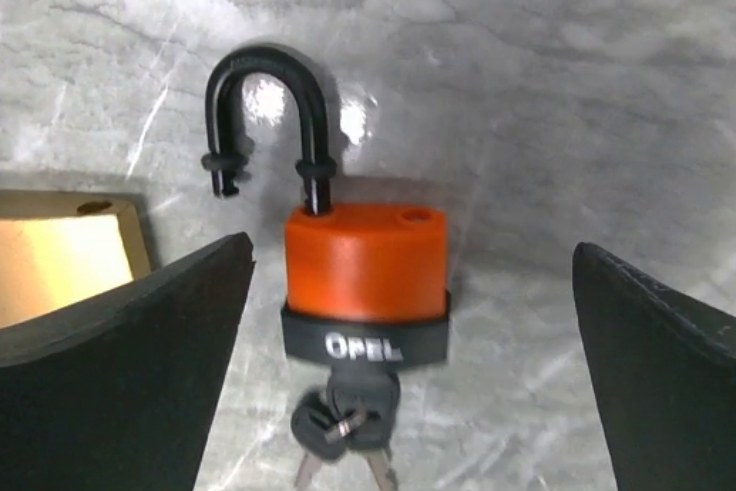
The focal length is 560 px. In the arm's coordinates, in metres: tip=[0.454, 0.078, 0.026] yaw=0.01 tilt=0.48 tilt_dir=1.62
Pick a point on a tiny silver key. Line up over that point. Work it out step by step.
Tiny silver key: pixel (358, 393)
Spot straight below the gripper: (411, 251)
Offset right in the picture ≈ -0.016 m
Offset up in the picture ≈ -0.046 m
Picture right, in the arm's axes = (cos(yaw), sin(yaw)) = (cos(0.01), sin(0.01)) = (1.000, 0.010)
Picture up, in the arm's axes = (-sin(yaw), cos(yaw)) = (-0.010, 1.000)
Move = offset right × picture right + offset up × picture up = -0.016 × (1.000, 0.010) + (-0.046) × (-0.010, 1.000) = (-0.016, -0.046) m
Goal = tip + move = (0.454, 0.078) + (-0.016, -0.046) = (0.438, 0.032) m
Distance to move = √((-0.016)² + (-0.046)²) = 0.049 m
Lined up already (within 0.02 m)? 0.049 ≥ 0.02, so no
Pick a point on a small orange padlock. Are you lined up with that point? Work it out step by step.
Small orange padlock: pixel (365, 261)
Spot straight below the gripper: (411, 251)
Offset right in the picture ≈ -0.011 m
Offset up in the picture ≈ 0.003 m
Picture right, in the arm's axes = (cos(yaw), sin(yaw)) = (cos(0.01), sin(0.01)) = (1.000, 0.010)
Picture up, in the arm's axes = (-sin(yaw), cos(yaw)) = (-0.010, 1.000)
Move = offset right × picture right + offset up × picture up = -0.011 × (1.000, 0.010) + 0.003 × (-0.010, 1.000) = (-0.011, 0.003) m
Goal = tip + move = (0.454, 0.078) + (-0.011, 0.003) = (0.443, 0.081) m
Distance to move = √((-0.011)² + 0.003²) = 0.011 m
Lined up (within 0.02 m)? 0.011 < 0.02, so yes
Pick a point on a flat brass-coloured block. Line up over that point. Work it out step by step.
Flat brass-coloured block: pixel (51, 254)
Spot straight below the gripper: (411, 251)
Offset right in the picture ≈ -0.098 m
Offset up in the picture ≈ -0.001 m
Picture right, in the arm's axes = (cos(yaw), sin(yaw)) = (cos(0.01), sin(0.01)) = (1.000, 0.010)
Picture up, in the arm's axes = (-sin(yaw), cos(yaw)) = (-0.010, 1.000)
Move = offset right × picture right + offset up × picture up = -0.098 × (1.000, 0.010) + (-0.001) × (-0.010, 1.000) = (-0.098, -0.002) m
Goal = tip + move = (0.454, 0.078) + (-0.098, -0.002) = (0.356, 0.076) m
Distance to move = √((-0.098)² + (-0.002)²) = 0.098 m
Lined up already (within 0.02 m)? 0.098 ≥ 0.02, so no
